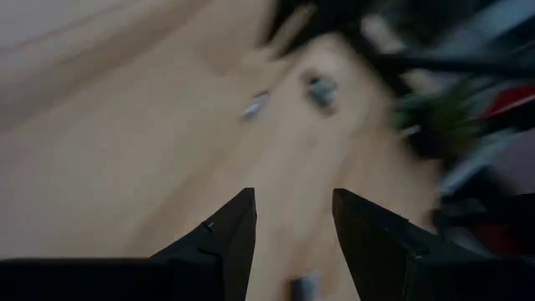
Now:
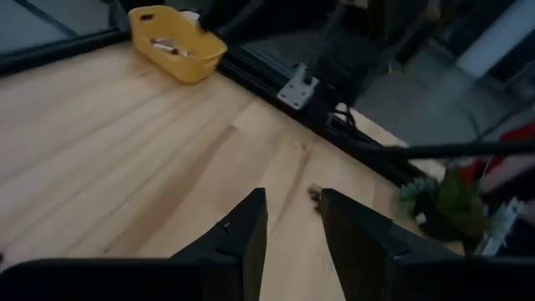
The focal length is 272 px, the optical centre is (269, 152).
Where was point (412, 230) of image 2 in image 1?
[399, 144]
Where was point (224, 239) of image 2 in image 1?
on the gripper
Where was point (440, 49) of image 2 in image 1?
out of view
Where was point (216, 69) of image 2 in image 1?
out of view
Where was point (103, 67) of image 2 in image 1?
out of view
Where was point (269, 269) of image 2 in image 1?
[252, 136]
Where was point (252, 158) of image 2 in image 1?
[252, 25]
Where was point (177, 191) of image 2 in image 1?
[161, 31]
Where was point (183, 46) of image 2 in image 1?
out of view
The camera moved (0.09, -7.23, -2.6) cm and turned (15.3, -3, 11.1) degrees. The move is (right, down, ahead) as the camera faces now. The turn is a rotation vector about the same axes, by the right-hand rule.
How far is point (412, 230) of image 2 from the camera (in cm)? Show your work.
In image 1: (399, 144)
Lens distortion: small
Corrected for the turn = (399, 144) rotated by (-15.3, 3, -11.1) degrees = (422, 190)
Shift in y = 190 - 230 = -40 px
Pixels from centre = 190 - 152 = 38 px
Depth = (focal length · move down - pixels from centre · move ahead) / shift = (272 · (-7.23) - 38 · (-2.6)) / (-40) = (-1966.56 - (-98.8)) / (-40) = -1867.76 / (-40) = 46.7 cm
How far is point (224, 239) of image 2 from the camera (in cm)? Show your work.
In image 1: it moves with the camera, so can't triangulate
Estimated depth ≈ 6.5 cm
